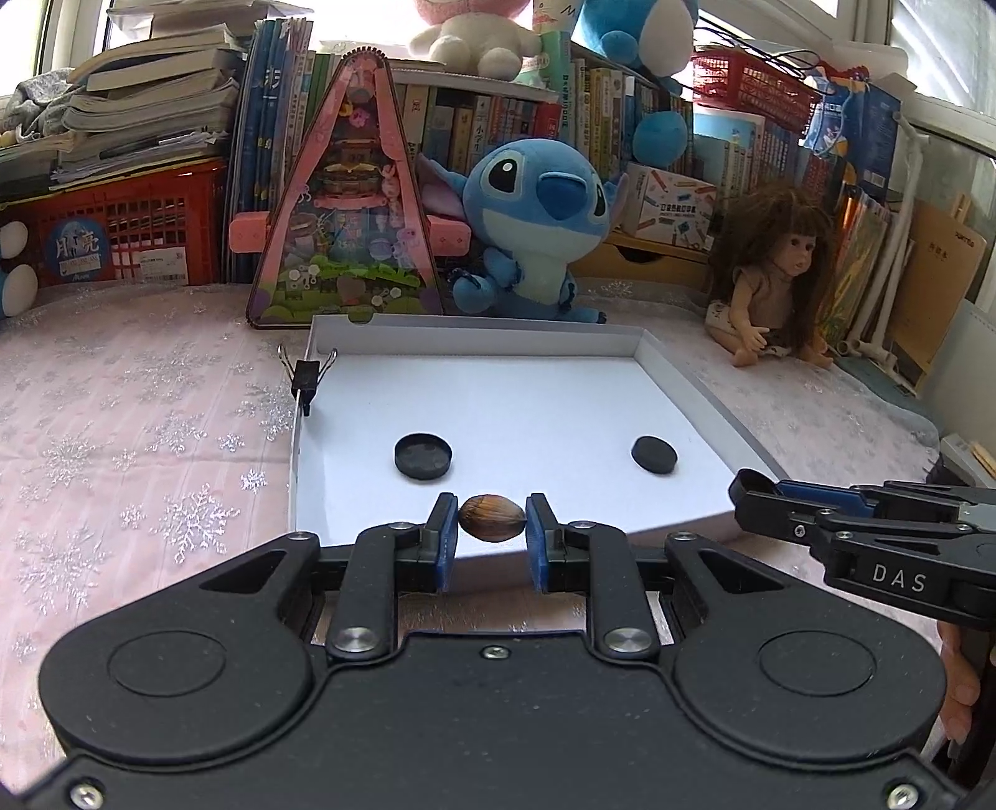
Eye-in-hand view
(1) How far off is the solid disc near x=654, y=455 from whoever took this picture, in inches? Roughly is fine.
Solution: 12 inches
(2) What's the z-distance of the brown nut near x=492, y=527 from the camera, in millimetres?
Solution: 146 millimetres
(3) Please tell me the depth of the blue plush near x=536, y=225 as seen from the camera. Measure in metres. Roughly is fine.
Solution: 0.40 metres
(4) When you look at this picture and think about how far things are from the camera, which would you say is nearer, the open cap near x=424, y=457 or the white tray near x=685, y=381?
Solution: The open cap
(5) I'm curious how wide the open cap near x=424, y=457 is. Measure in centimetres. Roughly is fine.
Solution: 3 centimetres
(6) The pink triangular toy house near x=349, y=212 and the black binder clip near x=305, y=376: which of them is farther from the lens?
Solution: The pink triangular toy house
